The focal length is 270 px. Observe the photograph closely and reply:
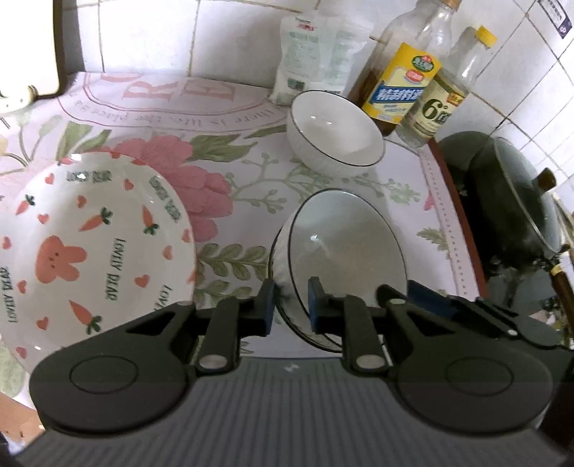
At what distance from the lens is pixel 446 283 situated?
290 millimetres

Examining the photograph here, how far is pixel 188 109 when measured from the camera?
11.87 inches

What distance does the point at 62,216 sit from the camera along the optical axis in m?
0.170

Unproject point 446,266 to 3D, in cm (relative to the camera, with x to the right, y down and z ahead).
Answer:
(19.9, 5.2, 30.4)

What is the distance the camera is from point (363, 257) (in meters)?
0.201

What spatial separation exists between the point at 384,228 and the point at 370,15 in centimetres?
29.7

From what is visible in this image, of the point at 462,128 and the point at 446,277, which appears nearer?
the point at 446,277

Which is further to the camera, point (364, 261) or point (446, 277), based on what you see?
point (446, 277)

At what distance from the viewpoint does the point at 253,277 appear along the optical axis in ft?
0.724

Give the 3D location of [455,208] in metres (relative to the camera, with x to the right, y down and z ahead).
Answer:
(0.261, -0.028, 0.375)

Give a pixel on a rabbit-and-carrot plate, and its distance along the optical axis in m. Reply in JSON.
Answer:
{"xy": [90, 244], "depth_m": 0.172}

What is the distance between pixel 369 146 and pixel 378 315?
0.844 feet

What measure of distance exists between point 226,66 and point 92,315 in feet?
1.152

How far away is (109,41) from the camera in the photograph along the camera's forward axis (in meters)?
0.252

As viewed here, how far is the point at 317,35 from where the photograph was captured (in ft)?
0.914

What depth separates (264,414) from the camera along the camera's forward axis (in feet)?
0.144

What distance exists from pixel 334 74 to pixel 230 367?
36.3 centimetres
